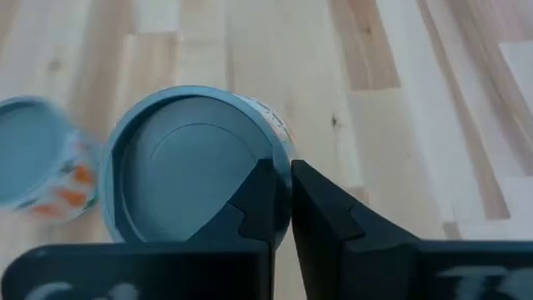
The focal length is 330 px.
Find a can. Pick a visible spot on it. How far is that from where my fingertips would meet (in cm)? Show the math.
Where the fingertips would meet: pixel (282, 176), depth: about 11.0 cm
Can: pixel (25, 159), depth: about 18.9 cm
Forward = object depth - fingertip depth = 18.9 - 11.0 = 7.9 cm
Right of the fingertips: about -14.0 cm
Down from the fingertips: about 0.5 cm
Distance = sqrt(forward^2 + right^2 + down^2) = sqrt(7.9^2 + (-14.0)^2 + 0.5^2) = 16.1 cm
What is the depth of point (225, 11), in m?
0.298
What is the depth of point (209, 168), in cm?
11.7
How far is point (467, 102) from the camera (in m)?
0.247
